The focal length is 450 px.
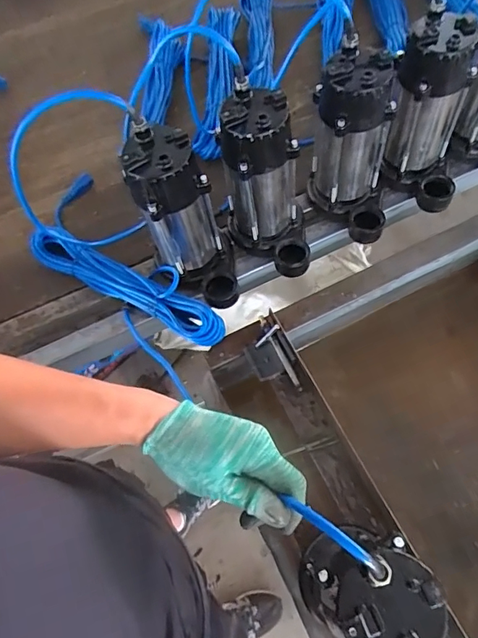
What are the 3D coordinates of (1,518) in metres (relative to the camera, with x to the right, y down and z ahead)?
(-0.145, 0.125, 0.275)

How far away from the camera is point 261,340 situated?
66.7cm

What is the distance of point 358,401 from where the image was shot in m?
0.803

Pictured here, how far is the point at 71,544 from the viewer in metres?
0.314

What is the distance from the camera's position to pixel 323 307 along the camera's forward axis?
0.719m

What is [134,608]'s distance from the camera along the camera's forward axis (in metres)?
0.329

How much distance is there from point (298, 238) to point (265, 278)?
9.7 cm

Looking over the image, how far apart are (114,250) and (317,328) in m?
0.391

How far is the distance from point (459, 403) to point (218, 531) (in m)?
0.870

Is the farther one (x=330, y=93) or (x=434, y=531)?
(x=434, y=531)

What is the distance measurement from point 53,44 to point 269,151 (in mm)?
824

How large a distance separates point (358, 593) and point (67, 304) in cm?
61.6

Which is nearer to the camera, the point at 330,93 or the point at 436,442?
the point at 330,93

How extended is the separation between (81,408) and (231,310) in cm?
111.8

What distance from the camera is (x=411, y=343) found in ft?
2.741

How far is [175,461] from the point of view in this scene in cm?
36.2

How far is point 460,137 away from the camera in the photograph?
77.0 centimetres

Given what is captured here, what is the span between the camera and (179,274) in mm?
710

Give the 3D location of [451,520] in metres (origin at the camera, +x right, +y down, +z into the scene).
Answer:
(0.359, 0.343, 0.719)

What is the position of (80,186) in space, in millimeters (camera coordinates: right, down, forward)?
(-290, -237, 874)
